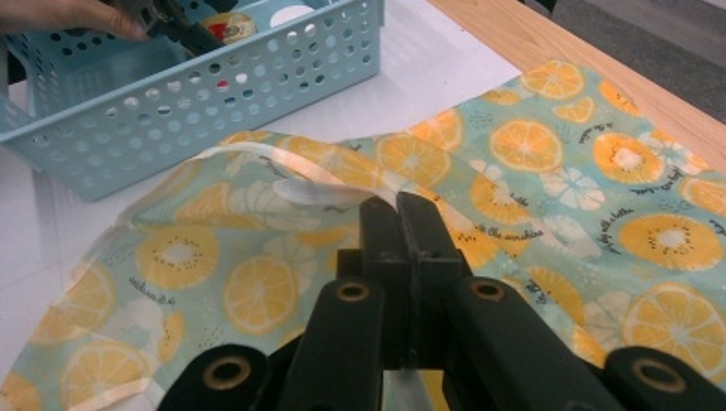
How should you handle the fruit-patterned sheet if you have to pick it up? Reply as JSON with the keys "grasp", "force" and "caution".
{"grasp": "pinch a raised fold or a loose edge between the fingertips", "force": "gentle but firm enough that the thin material doesn't slip", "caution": "lift slowly so it doesn't tear or catch on the basket, and keep clear of the person's hand"}
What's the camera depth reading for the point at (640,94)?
Around 0.335 m.
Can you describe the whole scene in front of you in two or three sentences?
A thin, pale green sheet printed with yellow citrus and kiwi-like slices lies spread over a white surface and wooden tabletop, with my black gripper in front of it. Behind it is a light blue plastic basket with round holes and a few items inside. A person's hand is at the top left, by a dark object over the basket.
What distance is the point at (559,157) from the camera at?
Around 0.286 m.
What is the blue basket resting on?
A white surface on the table
